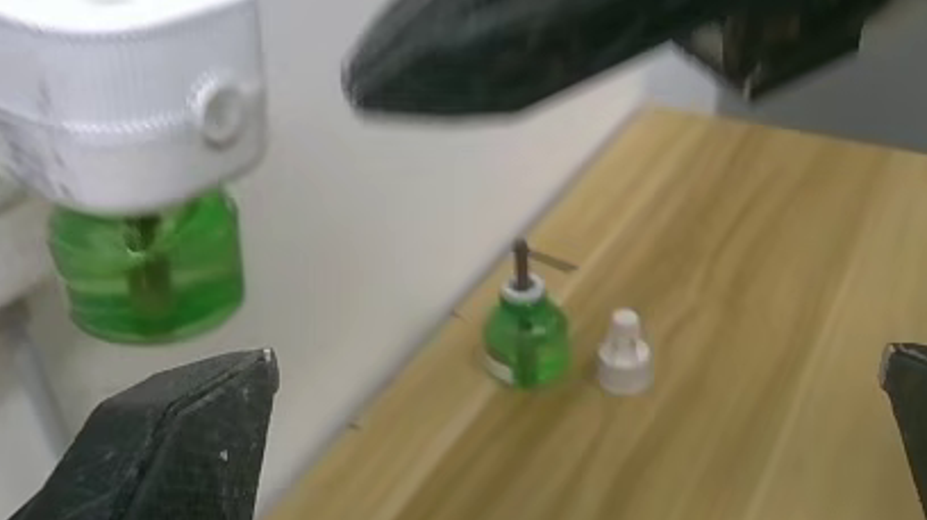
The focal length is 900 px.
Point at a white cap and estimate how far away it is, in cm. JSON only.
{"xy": [628, 353], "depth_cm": 44.3}
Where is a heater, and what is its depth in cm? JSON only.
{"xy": [112, 69], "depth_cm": 17.3}
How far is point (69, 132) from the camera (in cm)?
17.6
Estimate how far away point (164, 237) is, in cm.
19.8
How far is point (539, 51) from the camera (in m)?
0.15
